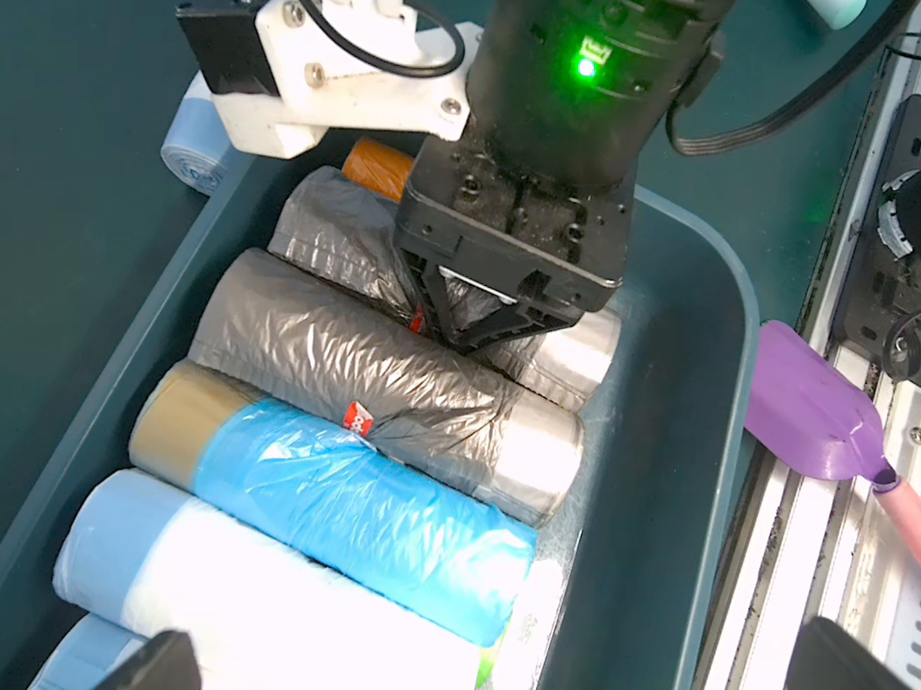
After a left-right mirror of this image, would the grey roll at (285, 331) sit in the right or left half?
right
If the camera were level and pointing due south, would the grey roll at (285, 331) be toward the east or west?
east
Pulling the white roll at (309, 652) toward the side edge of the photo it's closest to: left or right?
left
